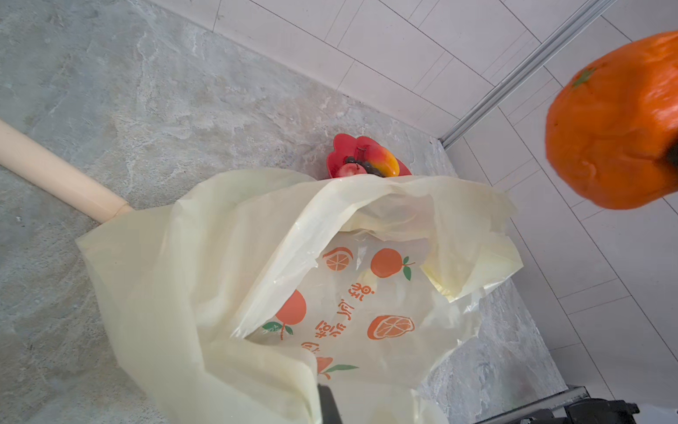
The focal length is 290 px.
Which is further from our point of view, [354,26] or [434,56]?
[434,56]

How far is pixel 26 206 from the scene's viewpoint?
0.243 meters

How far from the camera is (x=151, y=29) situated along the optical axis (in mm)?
444

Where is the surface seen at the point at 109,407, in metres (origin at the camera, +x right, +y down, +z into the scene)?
(-0.189, 0.150, 0.217)

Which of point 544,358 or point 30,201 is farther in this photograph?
point 544,358

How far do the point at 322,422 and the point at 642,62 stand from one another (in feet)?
0.653

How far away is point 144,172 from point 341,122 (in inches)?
16.79

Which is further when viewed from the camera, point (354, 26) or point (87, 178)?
point (354, 26)

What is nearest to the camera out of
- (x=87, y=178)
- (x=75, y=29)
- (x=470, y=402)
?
(x=87, y=178)

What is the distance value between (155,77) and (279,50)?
0.338m

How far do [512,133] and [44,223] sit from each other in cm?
100.1

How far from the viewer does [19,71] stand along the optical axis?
29.7 centimetres

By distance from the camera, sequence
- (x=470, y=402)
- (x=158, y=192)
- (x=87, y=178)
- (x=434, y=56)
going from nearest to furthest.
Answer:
1. (x=87, y=178)
2. (x=158, y=192)
3. (x=470, y=402)
4. (x=434, y=56)

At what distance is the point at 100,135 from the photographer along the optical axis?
317 mm

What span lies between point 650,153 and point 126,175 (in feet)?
1.377

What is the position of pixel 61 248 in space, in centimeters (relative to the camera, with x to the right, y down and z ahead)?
(-25.8, 3.1, 24.6)

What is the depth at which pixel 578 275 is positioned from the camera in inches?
28.88

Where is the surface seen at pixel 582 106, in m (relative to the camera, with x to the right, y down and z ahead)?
(0.124, -0.050, 0.166)

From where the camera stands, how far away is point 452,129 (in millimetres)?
1017

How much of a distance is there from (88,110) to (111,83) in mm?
55

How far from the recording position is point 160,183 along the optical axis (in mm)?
334

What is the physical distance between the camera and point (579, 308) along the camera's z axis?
0.725m

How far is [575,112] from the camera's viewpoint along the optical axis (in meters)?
0.168
